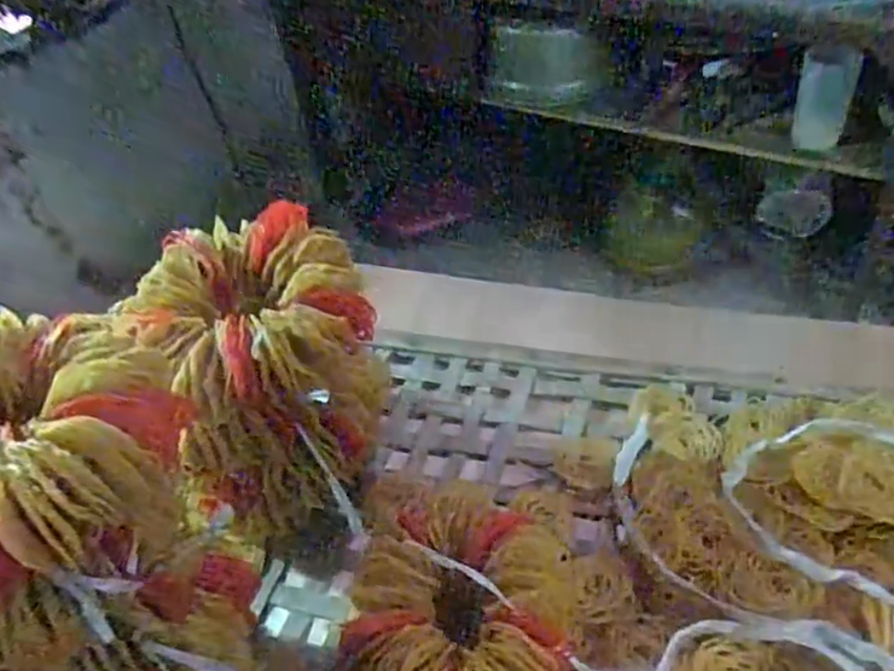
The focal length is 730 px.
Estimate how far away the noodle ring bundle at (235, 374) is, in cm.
59.8
